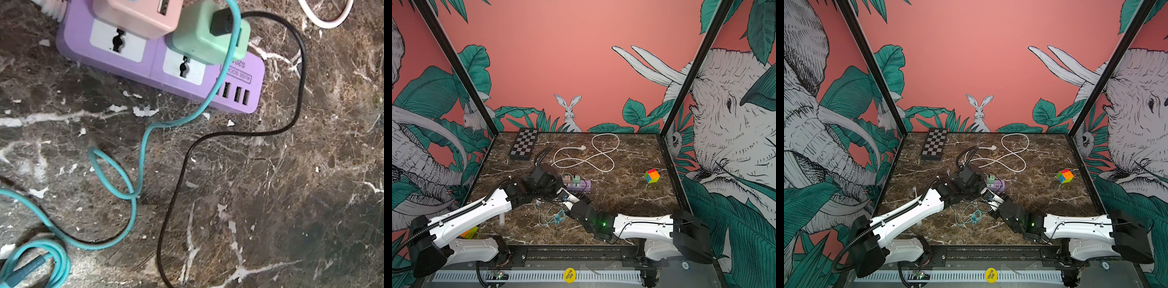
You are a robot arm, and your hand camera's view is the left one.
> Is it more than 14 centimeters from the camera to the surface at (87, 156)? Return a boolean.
True
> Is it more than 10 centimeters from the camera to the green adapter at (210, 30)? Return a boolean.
True
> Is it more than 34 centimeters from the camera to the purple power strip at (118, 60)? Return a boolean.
False
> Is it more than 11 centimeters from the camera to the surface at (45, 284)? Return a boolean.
True
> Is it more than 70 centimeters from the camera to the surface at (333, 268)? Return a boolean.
False
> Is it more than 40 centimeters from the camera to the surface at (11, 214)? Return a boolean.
False
